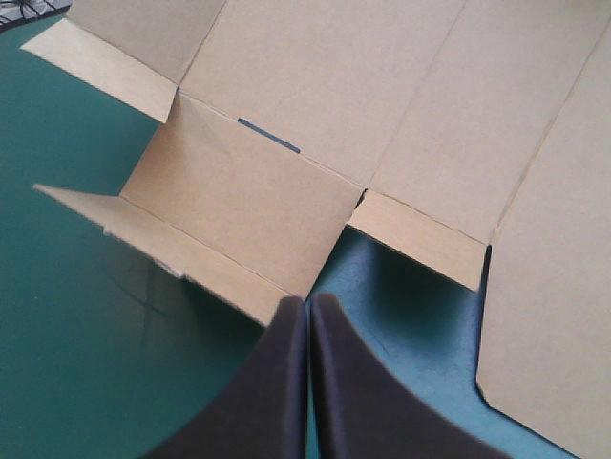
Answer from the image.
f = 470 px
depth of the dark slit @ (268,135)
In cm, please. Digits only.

38.7

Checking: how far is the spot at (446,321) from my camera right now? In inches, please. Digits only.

13.7

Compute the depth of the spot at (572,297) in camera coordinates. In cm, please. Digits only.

34.4

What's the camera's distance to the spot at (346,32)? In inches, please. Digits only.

14.9

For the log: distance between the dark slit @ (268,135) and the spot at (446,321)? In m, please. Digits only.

0.199

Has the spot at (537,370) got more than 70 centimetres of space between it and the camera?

Nope.

